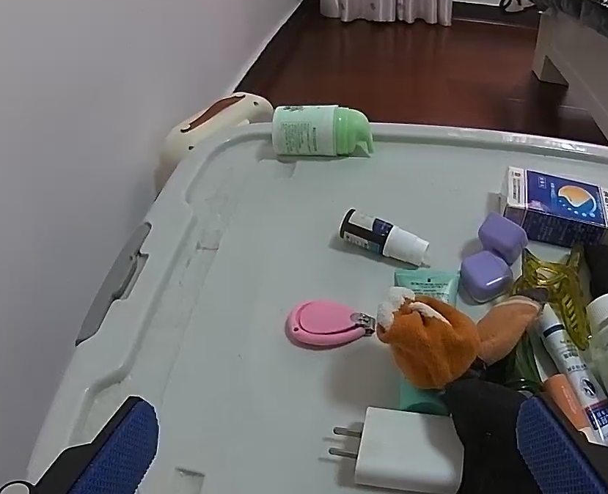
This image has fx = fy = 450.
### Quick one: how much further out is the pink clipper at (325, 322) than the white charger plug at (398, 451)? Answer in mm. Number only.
81

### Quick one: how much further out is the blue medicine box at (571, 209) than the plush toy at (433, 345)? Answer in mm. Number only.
100

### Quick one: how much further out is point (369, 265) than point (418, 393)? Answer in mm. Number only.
100

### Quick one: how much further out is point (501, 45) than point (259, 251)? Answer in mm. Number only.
1322

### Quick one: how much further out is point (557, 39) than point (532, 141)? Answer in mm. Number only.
748

